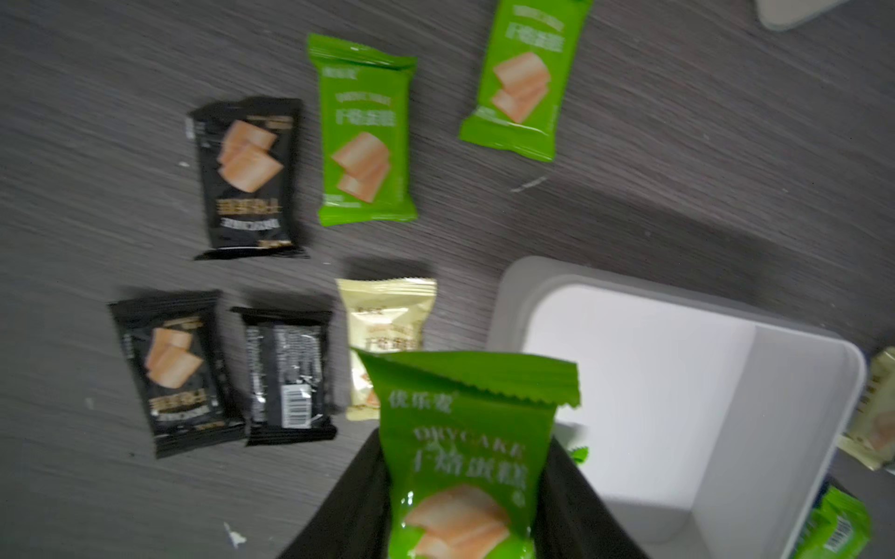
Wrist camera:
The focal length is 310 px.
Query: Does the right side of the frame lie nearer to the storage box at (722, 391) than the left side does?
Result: Yes
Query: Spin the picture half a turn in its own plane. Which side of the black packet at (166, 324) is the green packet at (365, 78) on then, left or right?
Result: Left
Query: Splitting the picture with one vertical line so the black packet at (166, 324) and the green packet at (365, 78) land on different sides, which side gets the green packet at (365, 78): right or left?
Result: Right
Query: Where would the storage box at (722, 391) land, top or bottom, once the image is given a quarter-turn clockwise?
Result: Bottom
